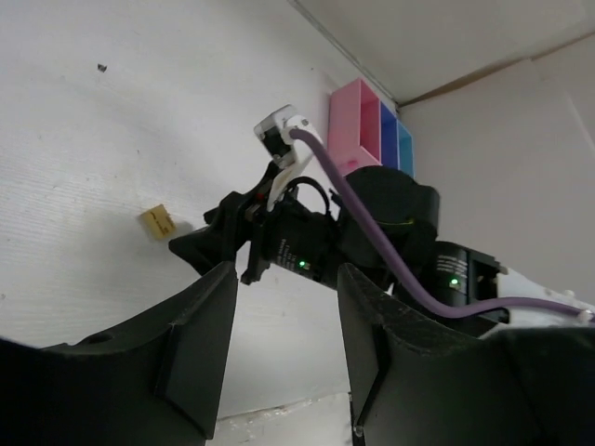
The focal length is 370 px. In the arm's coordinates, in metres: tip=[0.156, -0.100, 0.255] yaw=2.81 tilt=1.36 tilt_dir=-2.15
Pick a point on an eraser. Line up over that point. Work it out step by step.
Eraser: pixel (160, 223)
Where the gripper would land: (71, 316)
Gap right in the image ≈ 0.061 m
Gap up in the image ≈ 0.098 m
Image right, in the arm's axes = (cos(yaw), sin(yaw)) = (cos(2.81), sin(2.81)) = (-0.946, 0.326)
Image up, in the arm's axes = (-sin(yaw), cos(yaw)) = (-0.326, -0.946)
Move = gap right · image right + gap up · image up = 0.061 · (-0.946, 0.326) + 0.098 · (-0.326, -0.946) = (-0.090, -0.073) m
Target = tip + move = (0.156, -0.100) + (-0.090, -0.073) = (0.066, -0.173) m
Length of the move = √((-0.090)² + (-0.073)²) = 0.116 m
Lined up already (within 0.02 m)? 0.116 ≥ 0.02, so no
